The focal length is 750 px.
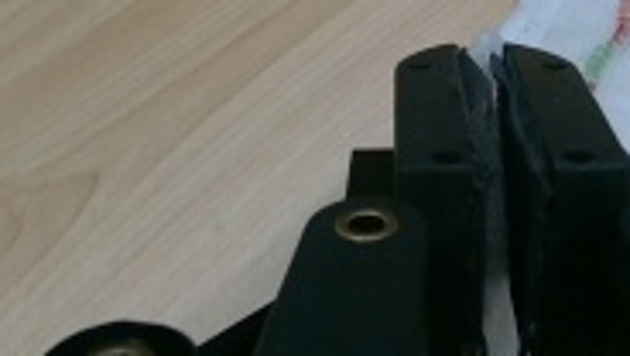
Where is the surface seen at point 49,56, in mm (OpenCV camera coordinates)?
(-72, -34, 217)

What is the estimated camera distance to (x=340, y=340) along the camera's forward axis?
6.2 centimetres

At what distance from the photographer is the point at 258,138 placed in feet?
0.64

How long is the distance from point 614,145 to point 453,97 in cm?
2.2

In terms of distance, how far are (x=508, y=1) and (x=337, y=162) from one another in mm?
69

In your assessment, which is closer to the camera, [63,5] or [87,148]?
[87,148]

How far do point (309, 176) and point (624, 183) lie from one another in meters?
0.11

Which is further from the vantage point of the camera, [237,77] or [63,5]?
[63,5]

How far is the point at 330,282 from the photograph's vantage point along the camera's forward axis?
0.07 meters

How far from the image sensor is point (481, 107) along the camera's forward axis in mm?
101

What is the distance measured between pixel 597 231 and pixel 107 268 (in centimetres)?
13.0

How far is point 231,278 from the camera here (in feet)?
0.58

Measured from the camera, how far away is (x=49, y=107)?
208 mm

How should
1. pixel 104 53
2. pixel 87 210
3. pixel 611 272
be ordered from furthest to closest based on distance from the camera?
pixel 104 53, pixel 87 210, pixel 611 272

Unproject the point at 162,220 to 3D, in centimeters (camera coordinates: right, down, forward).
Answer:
(-3.5, 1.0, 18.7)

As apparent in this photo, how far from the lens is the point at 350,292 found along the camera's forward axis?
0.222ft

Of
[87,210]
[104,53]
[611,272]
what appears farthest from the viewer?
[104,53]

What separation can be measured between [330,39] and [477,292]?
133 millimetres

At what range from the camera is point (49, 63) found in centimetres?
21.6

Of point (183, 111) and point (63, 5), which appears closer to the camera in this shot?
point (183, 111)

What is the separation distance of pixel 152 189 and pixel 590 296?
5.14 inches

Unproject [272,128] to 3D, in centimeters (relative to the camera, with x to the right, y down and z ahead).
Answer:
(-1.0, -1.3, 19.5)

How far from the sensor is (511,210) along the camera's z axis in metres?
0.09
